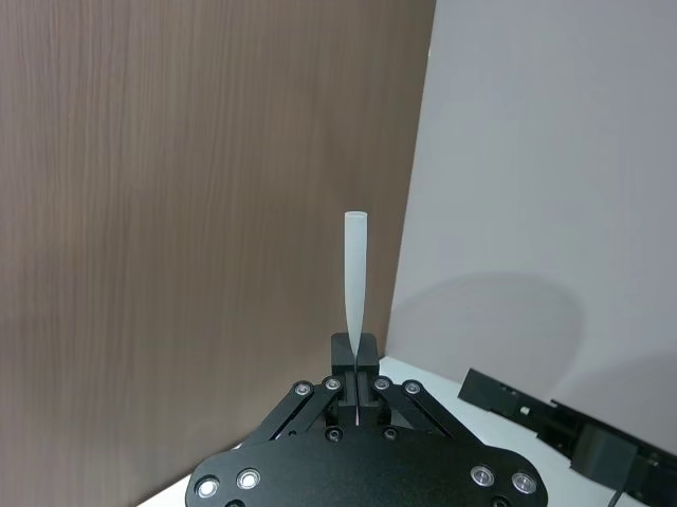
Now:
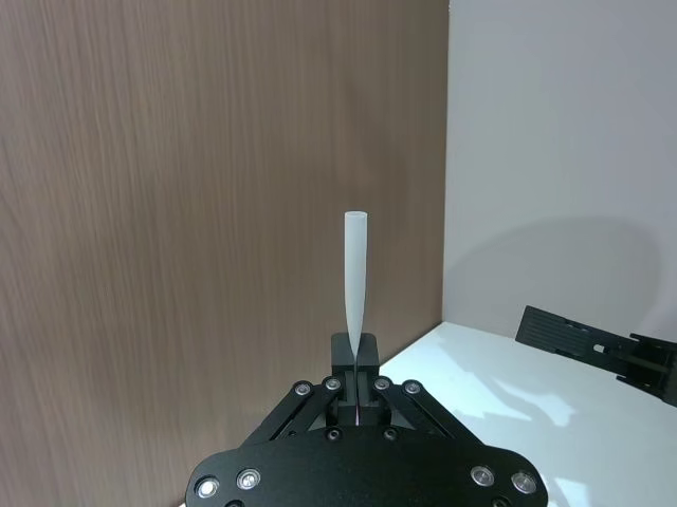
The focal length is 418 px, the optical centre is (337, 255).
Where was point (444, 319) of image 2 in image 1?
[387, 354]
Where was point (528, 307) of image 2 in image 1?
[471, 371]
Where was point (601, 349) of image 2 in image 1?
[526, 411]
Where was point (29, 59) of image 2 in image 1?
[29, 67]
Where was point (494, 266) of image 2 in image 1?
[439, 310]
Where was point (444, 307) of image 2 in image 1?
[389, 343]
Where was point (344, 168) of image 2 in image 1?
[313, 203]
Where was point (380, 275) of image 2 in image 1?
[333, 307]
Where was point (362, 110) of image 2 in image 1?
[337, 151]
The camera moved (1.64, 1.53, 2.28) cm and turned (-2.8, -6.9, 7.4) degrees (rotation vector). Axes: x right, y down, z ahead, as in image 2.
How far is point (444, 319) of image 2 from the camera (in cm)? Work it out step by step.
Same point in image 1: (387, 354)
Lens distortion: small
With the camera's turn undone = (387, 354) rotated by (2.8, 6.9, -7.4) degrees = (449, 324)
Shift in x = 449 - 444 = 5 px, too small to triangulate
Estimated depth ≈ 85.3 cm
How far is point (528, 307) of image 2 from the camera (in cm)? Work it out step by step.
Same point in image 1: (471, 371)
Lens distortion: small
With the camera's turn undone = (471, 371) rotated by (2.8, 6.9, -7.4) degrees = (540, 332)
Shift in y = 332 - 307 = 25 px
Pixels from centre = 332 - 255 = 77 px
Depth = (focal length * move down - pixels from centre * move ahead) / shift = (418 * 1.53 - 77 * 2.28) / 25 = (639.54 - 175.56) / 25 = 463.98 / 25 = 18.6 cm
